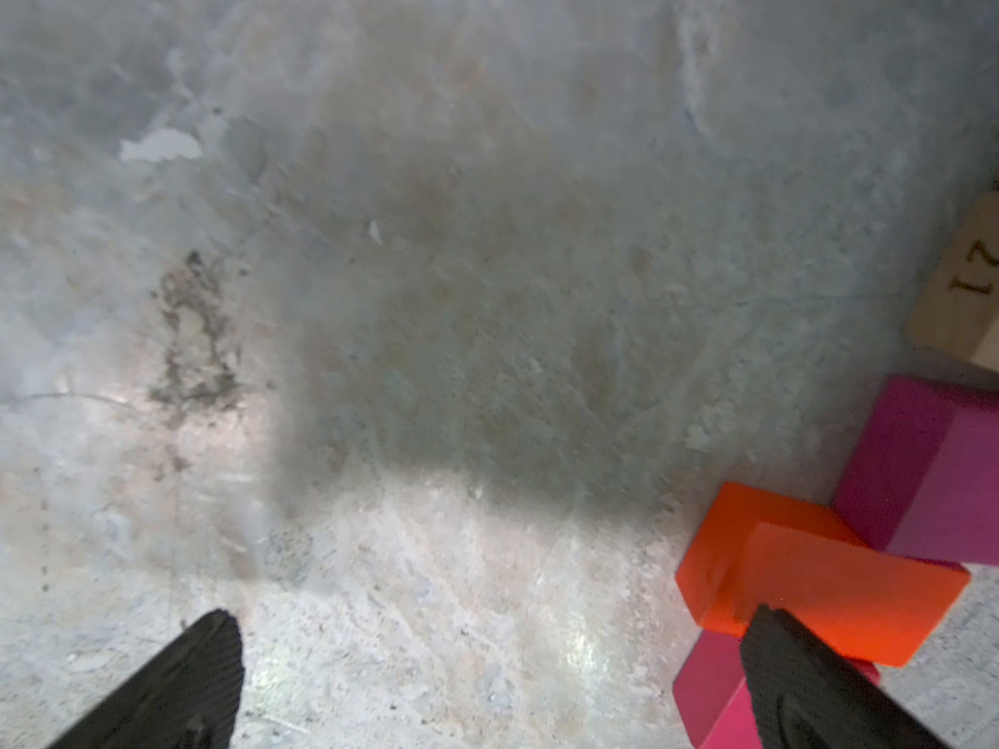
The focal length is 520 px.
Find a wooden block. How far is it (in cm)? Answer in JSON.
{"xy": [981, 478], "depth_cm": 9.5}
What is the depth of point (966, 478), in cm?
9.5
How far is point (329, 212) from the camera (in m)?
0.085
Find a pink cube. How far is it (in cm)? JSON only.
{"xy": [711, 692], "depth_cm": 11.5}
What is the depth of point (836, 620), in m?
0.105
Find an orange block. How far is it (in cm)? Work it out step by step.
Location: (773, 552)
Endpoints: (689, 548), (945, 613)
Apparent size = √((945 − 689)² + (613 − 548)²) = 264 px
Actual size ≈ 5.2 cm
Distance = focal length × actual size / apparent size = 520 × 5.2 / 264 = 10.2 cm
